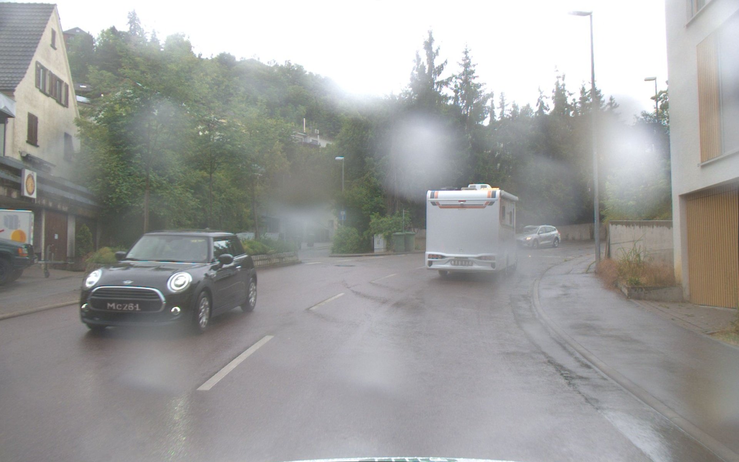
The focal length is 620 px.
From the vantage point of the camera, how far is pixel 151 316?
26.7 ft

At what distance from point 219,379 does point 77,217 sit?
92.9ft

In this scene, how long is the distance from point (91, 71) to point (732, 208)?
15.0 m

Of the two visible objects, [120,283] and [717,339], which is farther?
[717,339]

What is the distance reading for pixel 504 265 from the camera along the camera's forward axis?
18105 mm

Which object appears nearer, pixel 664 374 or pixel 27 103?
pixel 664 374

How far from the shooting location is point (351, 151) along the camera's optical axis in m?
59.2

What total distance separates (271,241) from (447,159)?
1783 cm

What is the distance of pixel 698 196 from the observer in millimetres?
13138

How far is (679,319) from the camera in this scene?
10.5 meters

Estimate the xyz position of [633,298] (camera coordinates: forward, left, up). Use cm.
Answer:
(1330, -552, -145)

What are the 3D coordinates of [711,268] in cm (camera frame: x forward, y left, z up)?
(1266, -685, -80)

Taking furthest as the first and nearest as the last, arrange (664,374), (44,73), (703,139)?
(44,73) → (703,139) → (664,374)

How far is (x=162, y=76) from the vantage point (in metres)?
15.7

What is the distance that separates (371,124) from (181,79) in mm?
44852

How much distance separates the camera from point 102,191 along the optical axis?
32.3m

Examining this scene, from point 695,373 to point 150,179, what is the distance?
30558 millimetres

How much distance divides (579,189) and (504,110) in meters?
8.80

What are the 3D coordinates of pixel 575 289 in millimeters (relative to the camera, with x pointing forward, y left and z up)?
(15122, -4855, -1451)

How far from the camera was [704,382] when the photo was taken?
21.1 feet

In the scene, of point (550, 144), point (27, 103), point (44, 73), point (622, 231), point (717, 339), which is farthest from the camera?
point (550, 144)

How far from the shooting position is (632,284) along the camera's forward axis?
1372 cm

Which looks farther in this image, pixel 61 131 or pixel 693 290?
pixel 61 131
